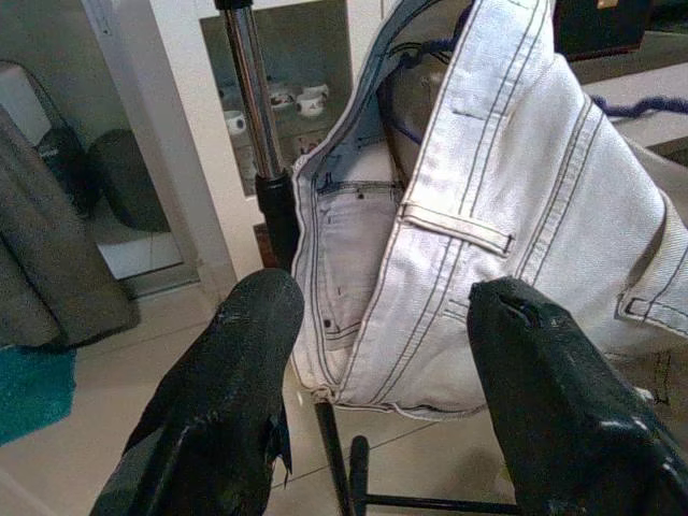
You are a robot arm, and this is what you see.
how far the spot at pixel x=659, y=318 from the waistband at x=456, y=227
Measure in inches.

Approximately 4.6 in.

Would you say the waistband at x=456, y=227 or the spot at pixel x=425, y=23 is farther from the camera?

The spot at pixel x=425, y=23 is the more distant one.

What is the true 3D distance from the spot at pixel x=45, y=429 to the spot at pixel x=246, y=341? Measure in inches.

I get 49.1 in.

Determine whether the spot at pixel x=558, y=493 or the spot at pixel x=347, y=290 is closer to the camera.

It looks like the spot at pixel x=558, y=493 is nearer.

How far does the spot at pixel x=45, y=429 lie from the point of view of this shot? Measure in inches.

40.7 in, roughly.

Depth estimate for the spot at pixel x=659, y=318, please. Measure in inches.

I'd say 9.0 in.

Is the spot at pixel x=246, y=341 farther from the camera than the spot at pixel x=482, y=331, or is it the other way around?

The spot at pixel x=482, y=331, I'd say.

